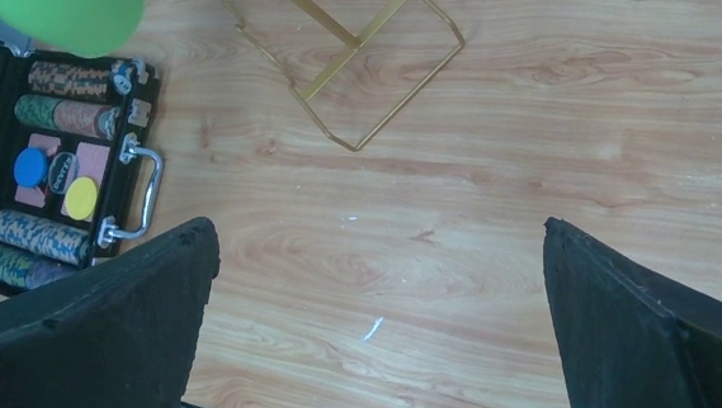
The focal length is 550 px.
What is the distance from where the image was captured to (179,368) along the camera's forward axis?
0.434 feet

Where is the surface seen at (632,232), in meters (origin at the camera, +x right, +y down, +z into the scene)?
(0.221, 0.023, 0.431)

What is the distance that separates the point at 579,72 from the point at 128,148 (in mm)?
481

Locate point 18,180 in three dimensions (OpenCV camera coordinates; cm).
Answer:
(-42.4, -3.0, 69.8)

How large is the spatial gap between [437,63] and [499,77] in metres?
0.063

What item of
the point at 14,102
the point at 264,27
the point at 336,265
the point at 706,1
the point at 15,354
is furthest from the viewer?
the point at 14,102

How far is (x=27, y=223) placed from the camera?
659mm

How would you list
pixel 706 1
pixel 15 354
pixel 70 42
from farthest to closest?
pixel 706 1
pixel 70 42
pixel 15 354

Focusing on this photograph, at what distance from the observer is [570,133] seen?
45.8 centimetres

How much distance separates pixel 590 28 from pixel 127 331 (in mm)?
466

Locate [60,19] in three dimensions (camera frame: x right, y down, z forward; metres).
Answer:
(-0.195, -0.120, 0.356)

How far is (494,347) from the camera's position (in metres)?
0.468

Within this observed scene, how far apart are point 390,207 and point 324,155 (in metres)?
0.091

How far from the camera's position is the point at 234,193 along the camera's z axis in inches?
23.45

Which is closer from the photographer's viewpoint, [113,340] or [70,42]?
[113,340]

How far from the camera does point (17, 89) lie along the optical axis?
706 millimetres

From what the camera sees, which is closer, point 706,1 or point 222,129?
point 706,1

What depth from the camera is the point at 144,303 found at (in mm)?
113

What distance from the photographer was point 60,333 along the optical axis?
0.288ft

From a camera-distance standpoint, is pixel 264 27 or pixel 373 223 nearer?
pixel 373 223

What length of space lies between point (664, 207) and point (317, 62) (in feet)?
1.177

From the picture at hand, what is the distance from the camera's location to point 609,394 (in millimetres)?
99

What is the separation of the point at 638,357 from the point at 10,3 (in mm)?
390
